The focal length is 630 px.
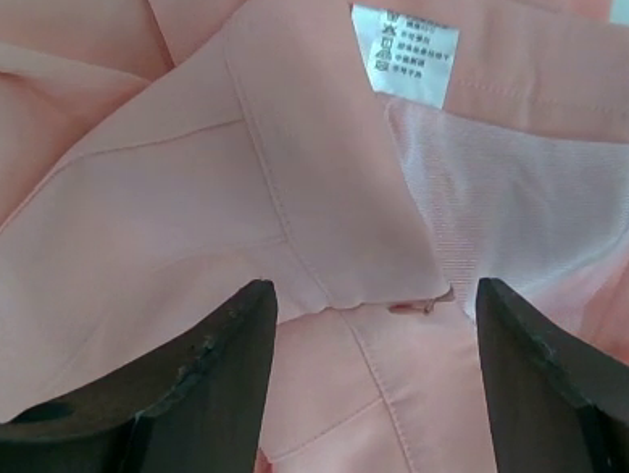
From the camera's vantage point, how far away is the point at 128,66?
202 millimetres

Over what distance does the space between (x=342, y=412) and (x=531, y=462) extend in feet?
0.435

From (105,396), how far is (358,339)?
14.8cm

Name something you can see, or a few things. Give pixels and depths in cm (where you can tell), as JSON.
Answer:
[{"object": "white label", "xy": [407, 50], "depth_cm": 20.6}, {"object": "waistband", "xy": [557, 92]}]

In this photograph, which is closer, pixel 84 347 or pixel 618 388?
pixel 618 388

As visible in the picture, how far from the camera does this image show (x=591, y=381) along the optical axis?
83 millimetres

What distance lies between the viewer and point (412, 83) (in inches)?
8.19

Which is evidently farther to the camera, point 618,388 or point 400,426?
point 400,426

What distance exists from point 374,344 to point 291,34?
109 mm

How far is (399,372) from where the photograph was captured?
0.743 feet

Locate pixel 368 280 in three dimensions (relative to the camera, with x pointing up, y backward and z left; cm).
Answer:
(-1.5, -21.2, -1.9)

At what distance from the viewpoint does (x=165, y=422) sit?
7.9 centimetres

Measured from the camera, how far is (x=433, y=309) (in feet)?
0.729

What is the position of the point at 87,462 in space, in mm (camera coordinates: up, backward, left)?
(-20, -59, 20)

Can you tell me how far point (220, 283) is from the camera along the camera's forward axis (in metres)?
0.207

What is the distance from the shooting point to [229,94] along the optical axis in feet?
0.642

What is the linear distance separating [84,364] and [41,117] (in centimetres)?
7.6

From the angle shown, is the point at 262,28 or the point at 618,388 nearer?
the point at 618,388
